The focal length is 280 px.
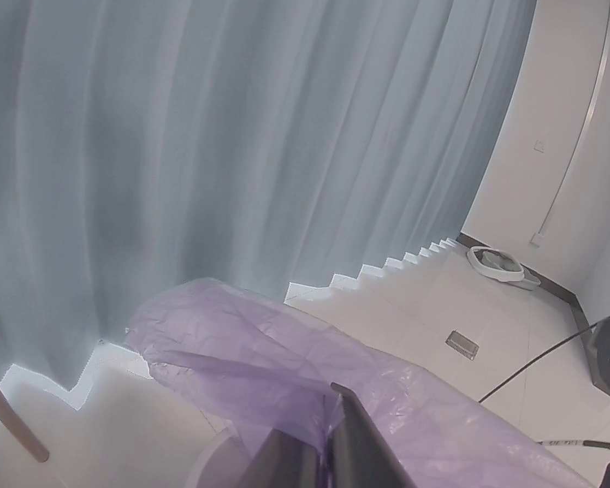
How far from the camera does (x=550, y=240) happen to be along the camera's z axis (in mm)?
1619

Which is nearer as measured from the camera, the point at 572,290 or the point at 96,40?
the point at 96,40

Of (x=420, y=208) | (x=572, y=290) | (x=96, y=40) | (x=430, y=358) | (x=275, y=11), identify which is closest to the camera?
(x=96, y=40)

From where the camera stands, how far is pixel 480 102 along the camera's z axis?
3.790 ft

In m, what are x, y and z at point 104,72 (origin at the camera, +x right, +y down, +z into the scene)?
(-0.280, -0.238, 0.308)

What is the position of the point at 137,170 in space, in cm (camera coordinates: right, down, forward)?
(-24.5, -10.8, 37.5)

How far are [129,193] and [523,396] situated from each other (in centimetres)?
116.4

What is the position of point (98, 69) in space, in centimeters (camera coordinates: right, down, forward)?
(-29.1, -24.3, 30.4)

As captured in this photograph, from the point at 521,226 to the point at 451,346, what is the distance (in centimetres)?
146.0

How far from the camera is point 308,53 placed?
54.9 centimetres

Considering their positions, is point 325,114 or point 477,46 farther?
point 477,46

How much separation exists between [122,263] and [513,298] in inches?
70.69

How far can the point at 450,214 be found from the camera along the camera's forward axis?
63.98 inches

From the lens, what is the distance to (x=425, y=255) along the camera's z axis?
1619 mm

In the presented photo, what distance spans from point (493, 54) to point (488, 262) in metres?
1.278

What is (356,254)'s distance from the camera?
1046 mm

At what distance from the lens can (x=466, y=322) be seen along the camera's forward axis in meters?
1.032

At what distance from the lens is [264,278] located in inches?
30.77

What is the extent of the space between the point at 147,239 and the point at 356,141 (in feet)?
1.868

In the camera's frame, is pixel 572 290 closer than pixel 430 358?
No

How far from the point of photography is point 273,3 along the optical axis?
400 mm

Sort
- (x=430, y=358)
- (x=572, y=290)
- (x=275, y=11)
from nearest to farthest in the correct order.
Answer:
(x=275, y=11) → (x=430, y=358) → (x=572, y=290)

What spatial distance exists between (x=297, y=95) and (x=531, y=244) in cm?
204.9
